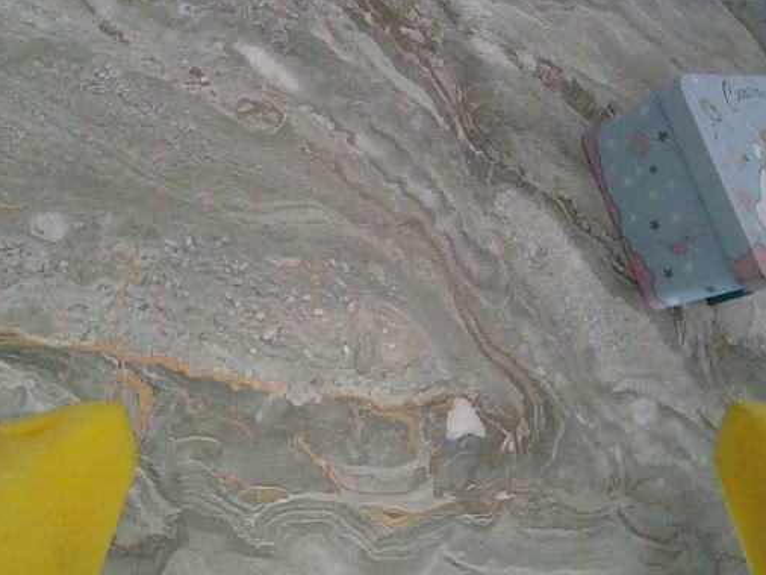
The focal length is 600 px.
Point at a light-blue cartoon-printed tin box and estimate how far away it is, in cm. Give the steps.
Pixel: (721, 197)
Edges: (669, 85), (760, 288)
Size in the image = sqrt((760 - 669)^2 + (288 - 85)^2) = 222 px
Physical size ≈ 12.3 cm
Depth = focal length * physical size / size in the image = 600 * 12.3 / 222 = 33.2 cm
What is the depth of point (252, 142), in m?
0.248
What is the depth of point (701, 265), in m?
0.339
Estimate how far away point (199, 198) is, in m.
0.226
